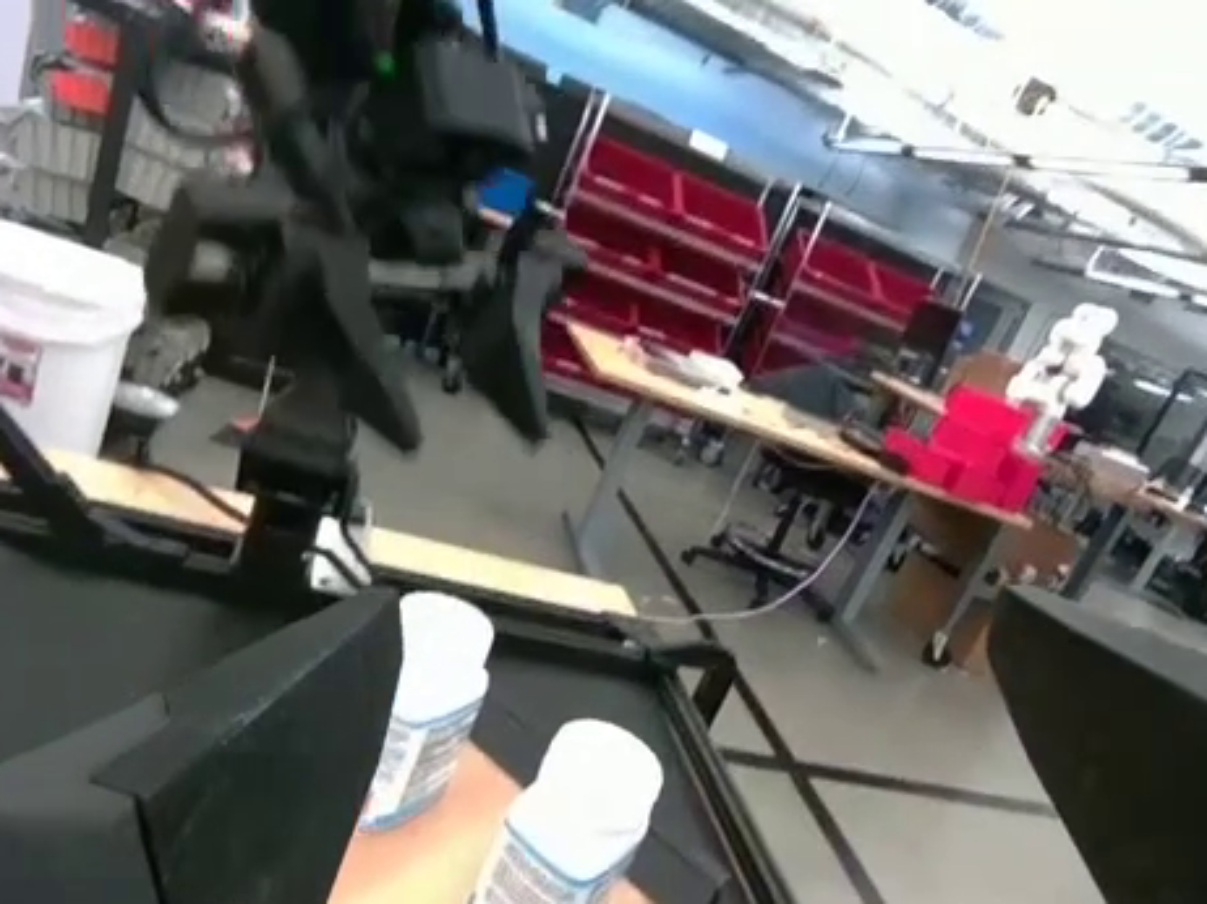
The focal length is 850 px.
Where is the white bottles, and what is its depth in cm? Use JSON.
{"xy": [427, 693], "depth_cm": 31.1}
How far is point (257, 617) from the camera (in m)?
0.670
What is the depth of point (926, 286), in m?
5.250
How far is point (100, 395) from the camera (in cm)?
219.1
